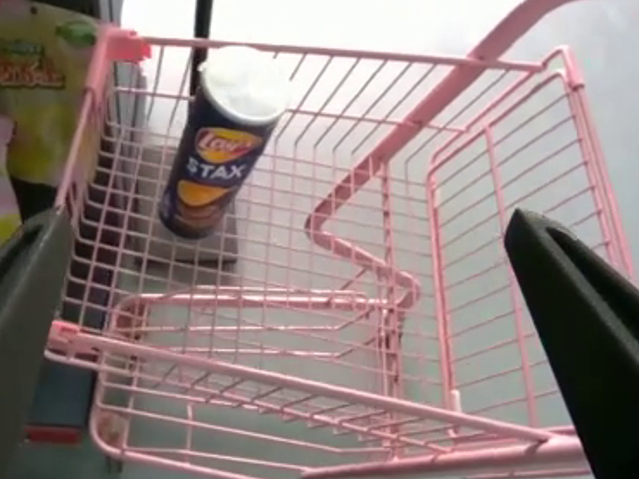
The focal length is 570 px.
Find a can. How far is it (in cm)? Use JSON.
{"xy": [239, 104], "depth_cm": 41.0}
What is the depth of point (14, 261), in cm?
10.1
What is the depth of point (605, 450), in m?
0.089
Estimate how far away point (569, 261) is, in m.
0.102
